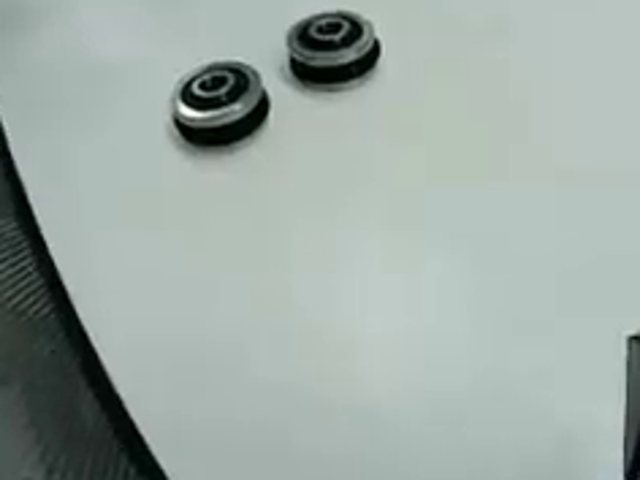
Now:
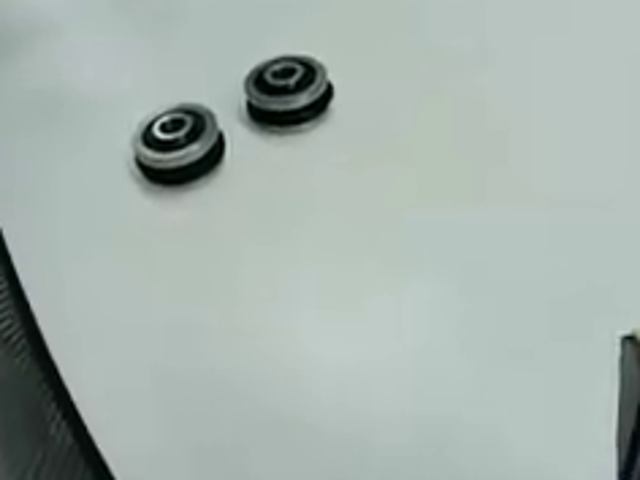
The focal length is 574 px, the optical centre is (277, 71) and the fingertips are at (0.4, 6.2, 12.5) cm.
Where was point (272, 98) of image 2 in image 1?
[317, 54]
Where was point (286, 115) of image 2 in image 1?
[332, 71]
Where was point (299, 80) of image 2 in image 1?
[345, 35]
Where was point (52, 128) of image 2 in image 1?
[82, 96]
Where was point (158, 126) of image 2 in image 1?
[198, 84]
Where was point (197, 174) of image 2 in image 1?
[240, 134]
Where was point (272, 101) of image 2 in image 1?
[318, 57]
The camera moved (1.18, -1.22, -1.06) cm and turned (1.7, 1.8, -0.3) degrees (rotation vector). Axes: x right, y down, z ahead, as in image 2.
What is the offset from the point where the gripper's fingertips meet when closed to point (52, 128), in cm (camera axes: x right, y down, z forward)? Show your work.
Same point in image 1: (82, 96)
Lens distortion: too large to triangulate
Estimated depth ≈ 31.2 cm
Right of the camera ≈ -12.9 cm
Down from the camera ≈ 3.3 cm
Offset = (right, down, depth) - fingertips = (-12.9, 3.3, 31.2) - (0.4, 6.2, 12.5) = (-13.3, -2.9, 18.7) cm
Between the fingers? no
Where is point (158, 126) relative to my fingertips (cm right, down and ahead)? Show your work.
Same point in image 1: (198, 84)
Lens distortion: small
With the camera's turn undone = (198, 84) rotated by (-1.7, -1.8, 0.3) degrees = (179, 101)
Parallax in y = 101 - 126 = -25 px
Pixels from centre = 101 - 71 = 30 px
Depth = (focal length × move down - pixels from centre × move ahead) / parallax = (574 × (-1.22) - 30 × (-1.06)) / (-25) = (-700.28 - (-31.8)) / (-25) = -668.48 / (-25) = 26.7 cm
Right of the camera = (x - centre x) × depth / focal length = (158 - 277) × 26.7 / 574 = -5.5 cm
Down from the camera = (y - centre y) × depth / focal length = (126 - 71) × 26.7 / 574 = 2.6 cm
Offset = (right, down, depth) - fingertips = (-5.5, 2.6, 26.7) - (0.4, 6.2, 12.5) = (-5.9, -3.6, 14.2) cm
Between the fingers? no
